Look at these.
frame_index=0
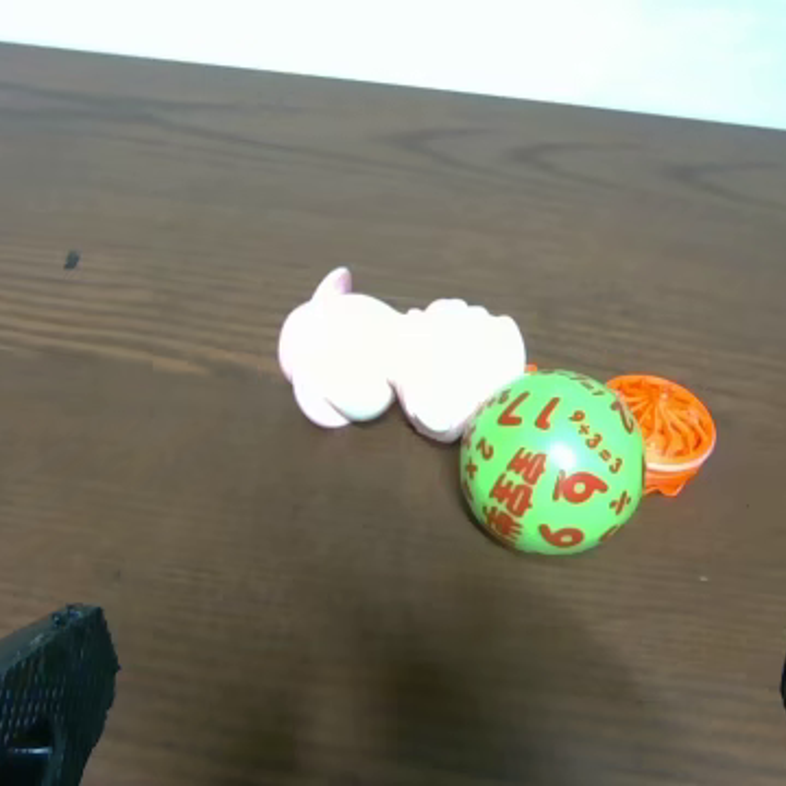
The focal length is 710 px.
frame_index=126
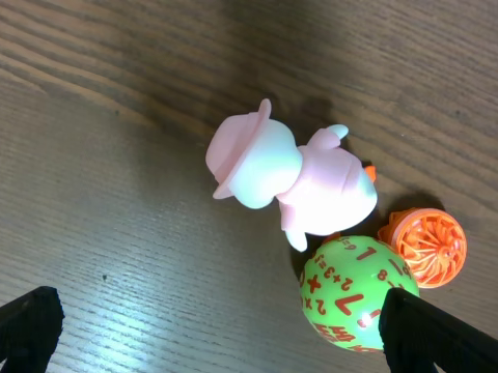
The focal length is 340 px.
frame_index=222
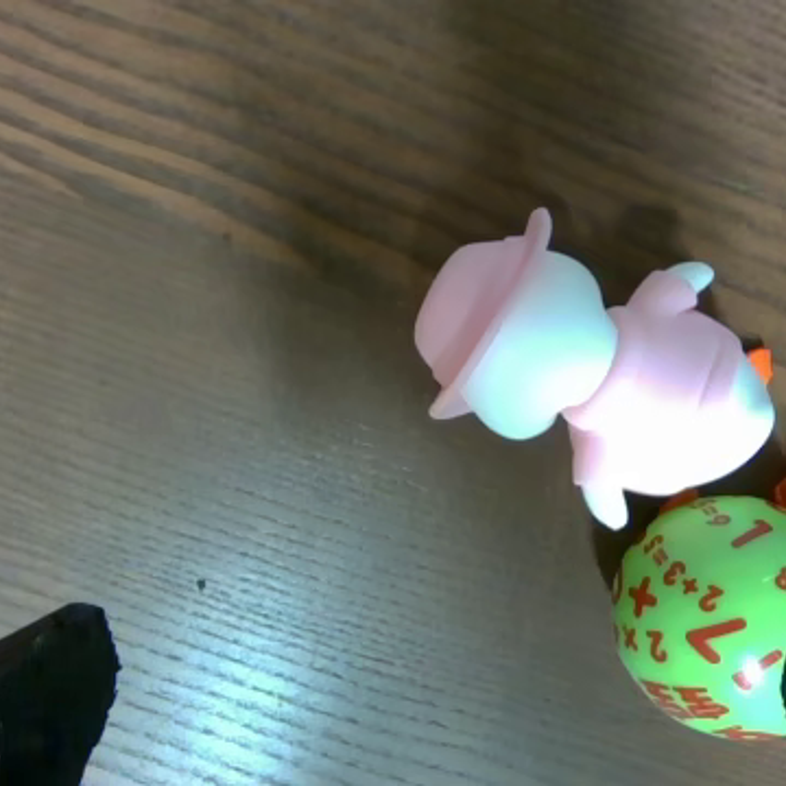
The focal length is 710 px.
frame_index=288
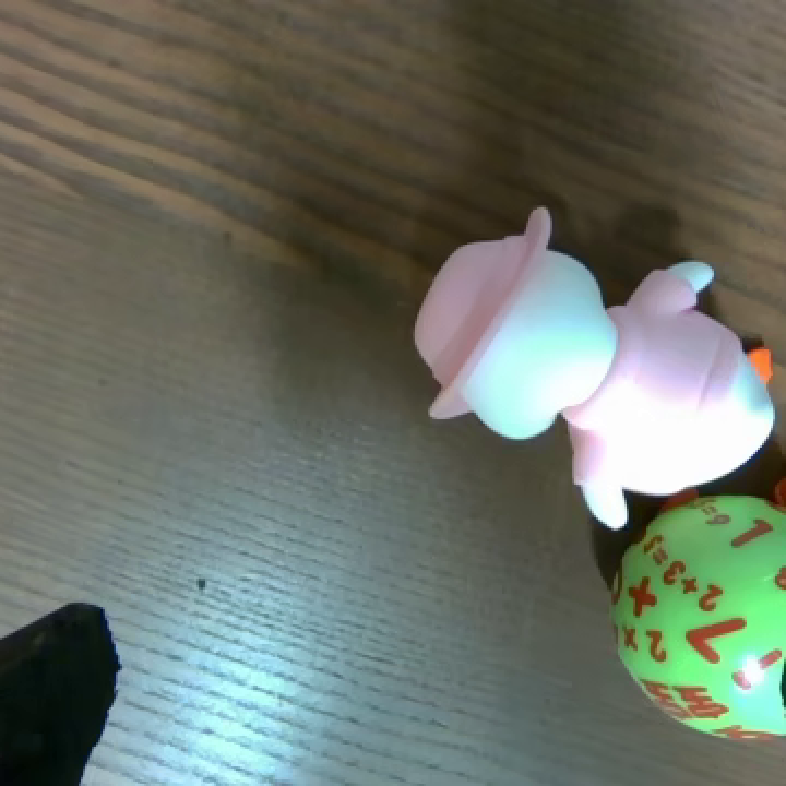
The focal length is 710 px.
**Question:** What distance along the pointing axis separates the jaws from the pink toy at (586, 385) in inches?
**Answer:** 3.9 in.

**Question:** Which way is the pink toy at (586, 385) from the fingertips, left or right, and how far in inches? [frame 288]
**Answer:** 1.6 in right.

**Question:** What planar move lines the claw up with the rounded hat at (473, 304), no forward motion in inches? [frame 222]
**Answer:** 0.4 in right, 0.5 in up.

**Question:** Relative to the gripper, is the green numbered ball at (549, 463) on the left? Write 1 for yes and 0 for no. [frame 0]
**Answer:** 0

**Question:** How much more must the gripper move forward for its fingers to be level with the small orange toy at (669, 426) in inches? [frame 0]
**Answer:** 7.1 in.

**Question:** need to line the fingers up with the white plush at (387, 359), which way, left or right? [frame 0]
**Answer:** Left.

